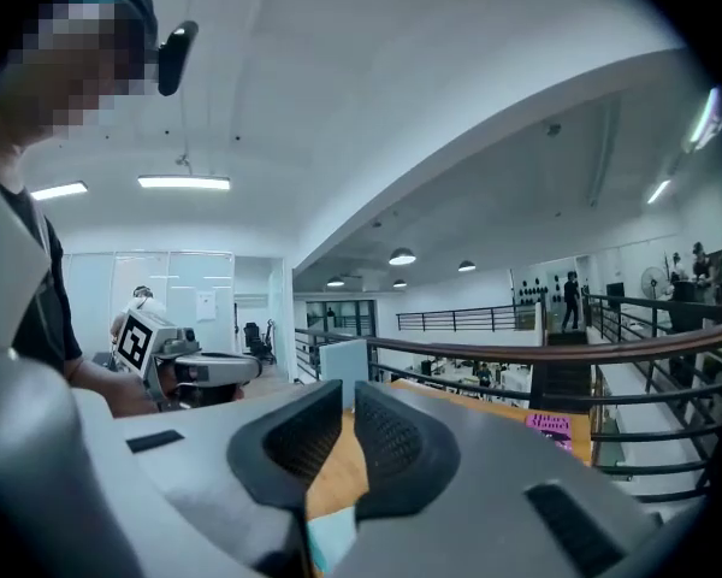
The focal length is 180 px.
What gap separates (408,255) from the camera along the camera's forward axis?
327.2 cm

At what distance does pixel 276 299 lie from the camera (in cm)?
363.3

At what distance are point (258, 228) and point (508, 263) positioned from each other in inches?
263.14

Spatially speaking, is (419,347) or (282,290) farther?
(282,290)

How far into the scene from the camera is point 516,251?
4466mm

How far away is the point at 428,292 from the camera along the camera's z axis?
22.801ft

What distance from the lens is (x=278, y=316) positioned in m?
3.467

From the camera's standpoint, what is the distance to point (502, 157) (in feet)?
7.216

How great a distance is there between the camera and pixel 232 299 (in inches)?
102.77

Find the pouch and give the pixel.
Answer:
(331, 537)

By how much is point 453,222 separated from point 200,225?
5645 mm

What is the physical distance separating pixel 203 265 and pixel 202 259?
108 millimetres

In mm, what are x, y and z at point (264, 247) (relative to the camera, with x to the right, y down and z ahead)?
(-1742, -754, 2984)

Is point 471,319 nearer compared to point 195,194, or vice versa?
point 195,194

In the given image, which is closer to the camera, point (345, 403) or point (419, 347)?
point (345, 403)

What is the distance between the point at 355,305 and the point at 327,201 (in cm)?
467.6

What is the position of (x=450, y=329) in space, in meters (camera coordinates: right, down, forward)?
(3.342, 1.494, 6.341)

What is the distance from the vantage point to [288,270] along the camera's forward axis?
10.605 ft
